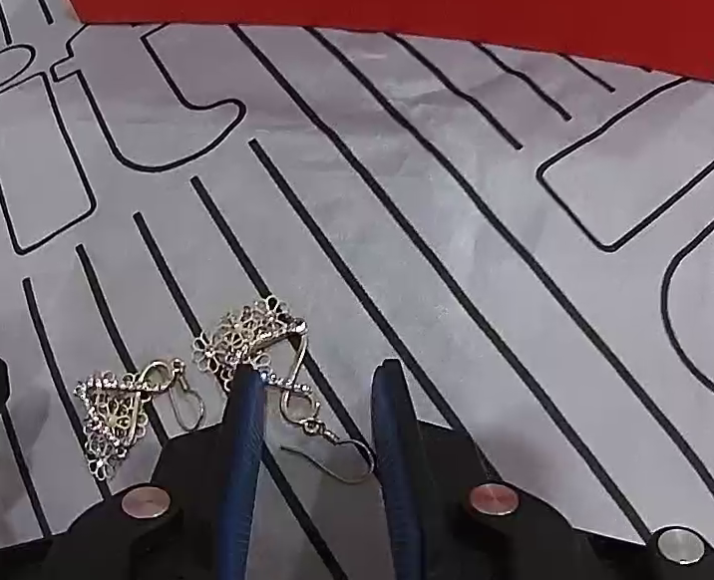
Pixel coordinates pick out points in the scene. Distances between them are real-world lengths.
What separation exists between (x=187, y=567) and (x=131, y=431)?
6.9 cm

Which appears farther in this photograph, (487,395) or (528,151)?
(528,151)

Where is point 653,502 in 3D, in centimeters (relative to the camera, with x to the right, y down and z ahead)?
(6.3, 4.6, 11.6)

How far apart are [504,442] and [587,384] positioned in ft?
0.075

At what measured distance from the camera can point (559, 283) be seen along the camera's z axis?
0.461 ft

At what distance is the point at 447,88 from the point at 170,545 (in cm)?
14.1

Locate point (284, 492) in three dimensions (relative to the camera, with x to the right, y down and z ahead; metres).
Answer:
(-0.015, 0.043, 0.126)

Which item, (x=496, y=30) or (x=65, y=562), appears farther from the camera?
(x=496, y=30)

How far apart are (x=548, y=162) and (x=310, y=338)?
0.250 feet

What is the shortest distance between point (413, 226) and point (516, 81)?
0.189 feet

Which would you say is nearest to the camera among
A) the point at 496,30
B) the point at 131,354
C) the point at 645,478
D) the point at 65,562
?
the point at 65,562

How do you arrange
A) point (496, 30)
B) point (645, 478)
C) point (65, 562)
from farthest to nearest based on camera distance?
point (496, 30), point (645, 478), point (65, 562)

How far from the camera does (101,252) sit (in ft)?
0.512

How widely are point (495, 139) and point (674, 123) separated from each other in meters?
0.055

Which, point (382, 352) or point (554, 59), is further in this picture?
point (554, 59)

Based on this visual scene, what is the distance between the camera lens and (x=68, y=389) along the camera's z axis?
139 mm

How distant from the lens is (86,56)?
195mm

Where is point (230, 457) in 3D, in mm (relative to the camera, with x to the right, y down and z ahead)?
(-19, 27, 93)

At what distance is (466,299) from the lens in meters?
0.141

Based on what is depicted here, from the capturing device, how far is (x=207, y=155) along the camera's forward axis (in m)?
0.167

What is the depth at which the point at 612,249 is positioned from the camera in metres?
0.142

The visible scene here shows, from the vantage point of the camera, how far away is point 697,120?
15.6 cm

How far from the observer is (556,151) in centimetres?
15.6
